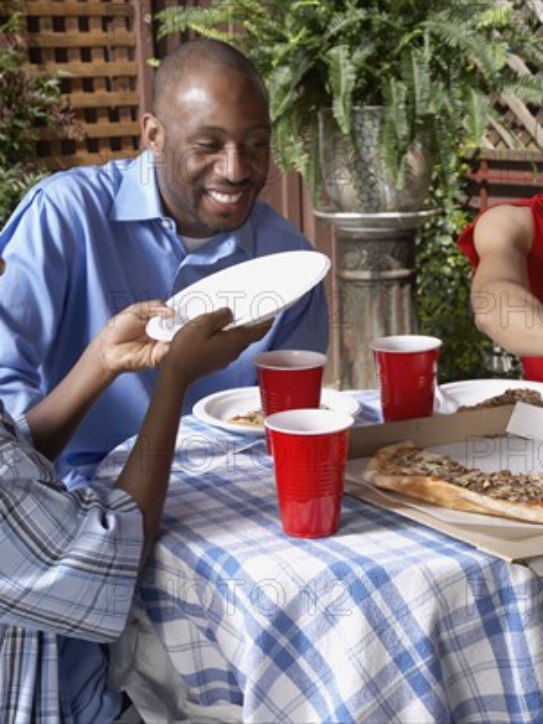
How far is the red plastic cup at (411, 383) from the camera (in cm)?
178.1
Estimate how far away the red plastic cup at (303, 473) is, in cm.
136.2
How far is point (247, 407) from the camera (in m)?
1.96
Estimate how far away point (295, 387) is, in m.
1.73
